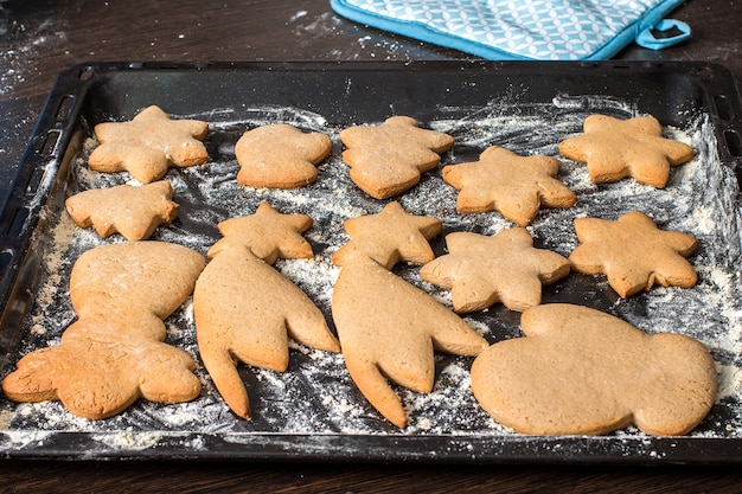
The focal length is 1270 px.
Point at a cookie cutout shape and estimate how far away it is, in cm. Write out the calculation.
Pixel: (593, 376)
Endpoints: (472, 369), (716, 383)
Size in the image = sqrt((716 - 472)^2 + (383 - 369)^2) = 244 px
Physical size ≈ 13.9 cm
Distance = focal length * physical size / size in the image = 1270 * 13.9 / 244 = 72.3 cm
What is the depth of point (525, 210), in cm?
83.9
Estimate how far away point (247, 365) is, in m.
0.749
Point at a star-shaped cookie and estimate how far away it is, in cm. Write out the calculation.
Pixel: (494, 270)
Endpoints: (420, 271), (569, 268)
Size in the image = sqrt((569 - 420)^2 + (271 - 268)^2) = 149 px
Physical size ≈ 9.3 cm
Distance = focal length * physical size / size in the image = 1270 * 9.3 / 149 = 79.3 cm
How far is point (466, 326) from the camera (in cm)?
75.7
